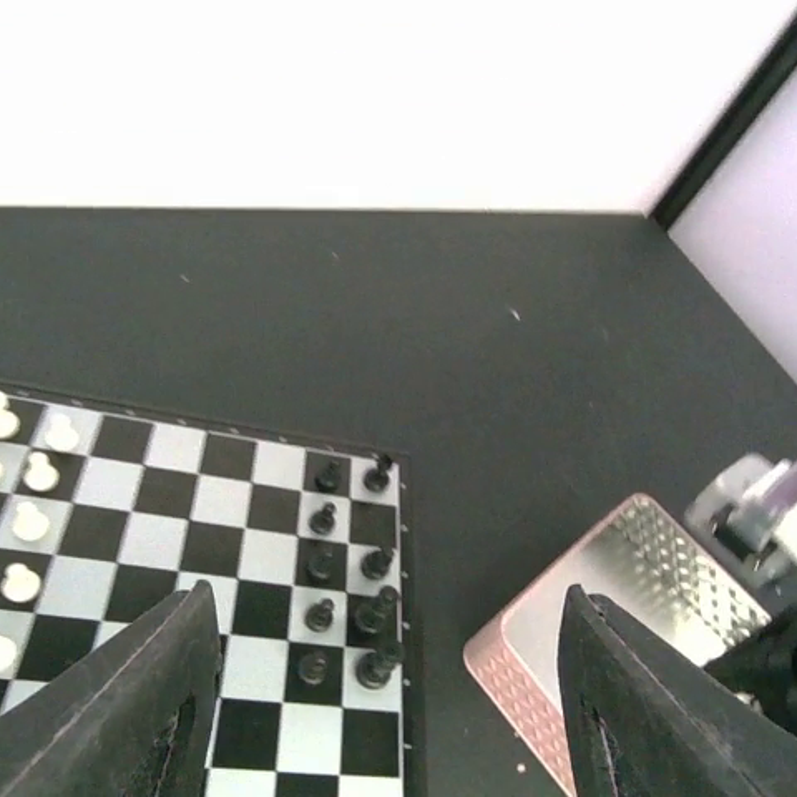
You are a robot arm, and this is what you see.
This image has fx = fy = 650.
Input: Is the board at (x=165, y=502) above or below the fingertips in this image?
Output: above
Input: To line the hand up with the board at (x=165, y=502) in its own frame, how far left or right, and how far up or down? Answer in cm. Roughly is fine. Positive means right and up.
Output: (-13, -14)
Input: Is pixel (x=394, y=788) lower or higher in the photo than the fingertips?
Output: lower
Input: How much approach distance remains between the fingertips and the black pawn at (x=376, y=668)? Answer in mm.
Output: 178
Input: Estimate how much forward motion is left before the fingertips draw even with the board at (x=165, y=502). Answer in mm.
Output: 241
